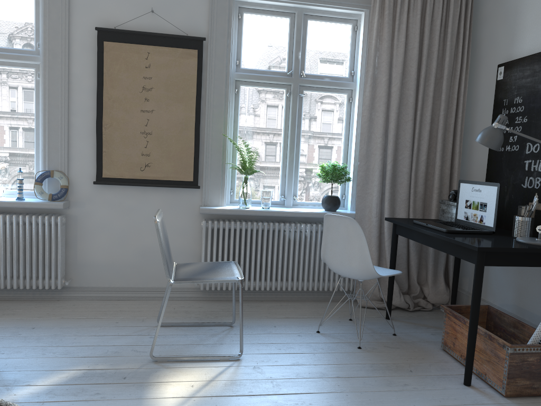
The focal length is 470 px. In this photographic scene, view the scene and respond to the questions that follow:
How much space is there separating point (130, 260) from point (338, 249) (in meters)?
1.68

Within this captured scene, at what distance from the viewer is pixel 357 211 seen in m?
3.70

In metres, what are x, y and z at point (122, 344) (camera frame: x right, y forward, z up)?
(-0.88, 2.79, -0.79)

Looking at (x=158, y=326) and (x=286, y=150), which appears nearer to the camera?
(x=158, y=326)

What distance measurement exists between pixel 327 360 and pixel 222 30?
2480 millimetres

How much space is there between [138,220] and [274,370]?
1.70 metres

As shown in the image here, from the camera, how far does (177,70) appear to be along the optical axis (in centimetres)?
351

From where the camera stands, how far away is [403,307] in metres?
3.71

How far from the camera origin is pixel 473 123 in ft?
12.3

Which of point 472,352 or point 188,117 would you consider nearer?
point 472,352

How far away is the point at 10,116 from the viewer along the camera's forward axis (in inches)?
138

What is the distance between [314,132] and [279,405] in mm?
2339

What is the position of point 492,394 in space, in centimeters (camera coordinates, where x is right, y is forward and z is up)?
(114, 241, -94)

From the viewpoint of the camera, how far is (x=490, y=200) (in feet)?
9.50

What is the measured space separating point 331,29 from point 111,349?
2904mm

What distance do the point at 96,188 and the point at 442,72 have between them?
2831 millimetres

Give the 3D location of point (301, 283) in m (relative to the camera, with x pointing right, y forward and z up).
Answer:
(0.25, 3.79, -0.58)

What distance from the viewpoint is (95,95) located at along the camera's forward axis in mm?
3471

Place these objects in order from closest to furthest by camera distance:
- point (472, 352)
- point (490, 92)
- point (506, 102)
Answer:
point (472, 352) → point (506, 102) → point (490, 92)

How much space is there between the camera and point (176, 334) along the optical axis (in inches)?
118

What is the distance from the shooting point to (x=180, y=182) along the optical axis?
11.8 feet

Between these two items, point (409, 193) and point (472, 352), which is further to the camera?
point (409, 193)

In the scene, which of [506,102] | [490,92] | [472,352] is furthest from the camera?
[490,92]
